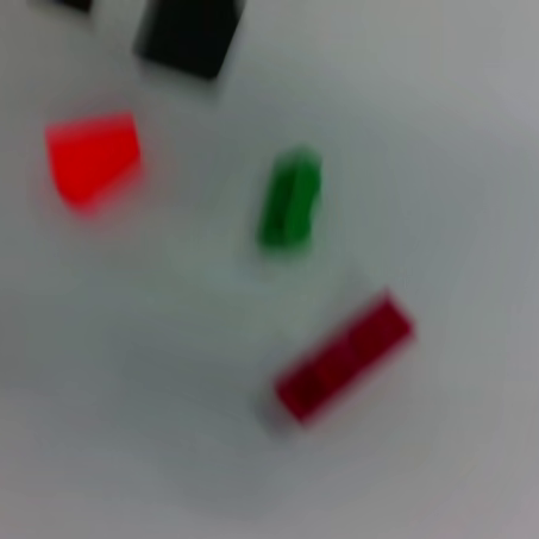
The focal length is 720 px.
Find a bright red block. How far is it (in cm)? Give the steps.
Pixel: (93, 158)
Endpoints: (50, 171), (140, 156)
Span in pixels = sqrt((140 - 50)**2 + (171 - 156)**2) = 91 px
Actual span ~ 3.2 cm
Distance = focal length * actual span / span in pixels = 720 * 3.2 / 91 = 25.3 cm
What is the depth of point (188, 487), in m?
0.23
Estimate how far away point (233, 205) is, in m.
0.25
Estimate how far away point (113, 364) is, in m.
0.24
